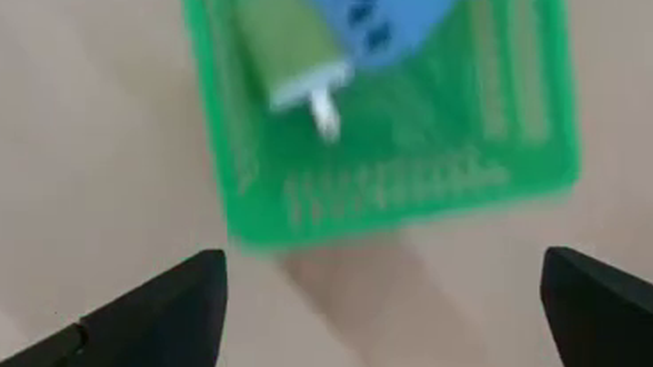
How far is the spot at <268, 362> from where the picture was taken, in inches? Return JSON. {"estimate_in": 9.6}
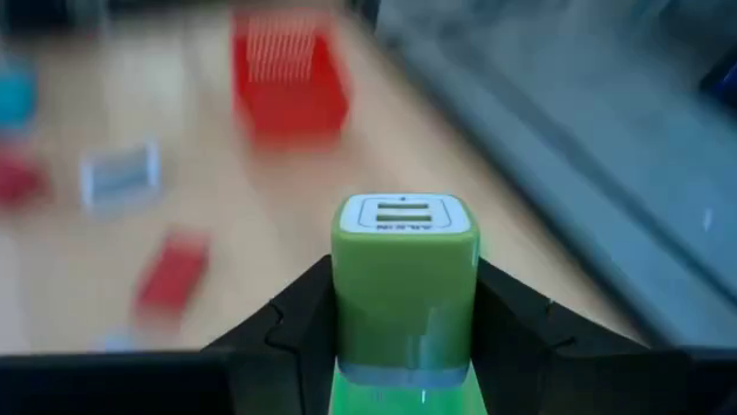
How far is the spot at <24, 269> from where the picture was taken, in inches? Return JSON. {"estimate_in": 12.4}
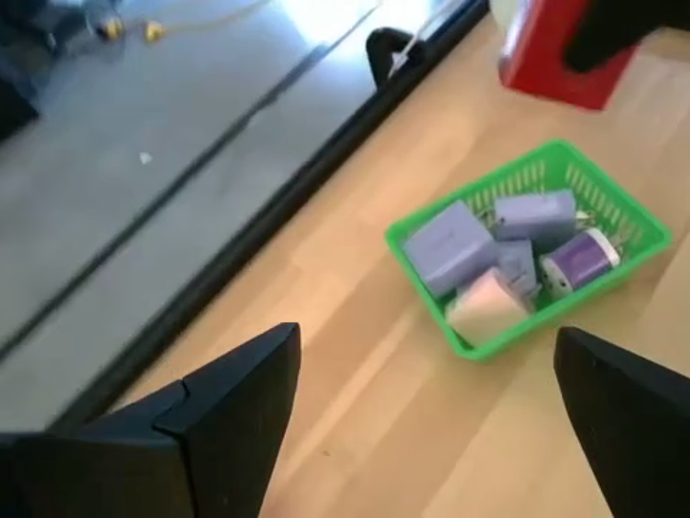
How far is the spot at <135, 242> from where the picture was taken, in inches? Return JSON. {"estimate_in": 69.6}
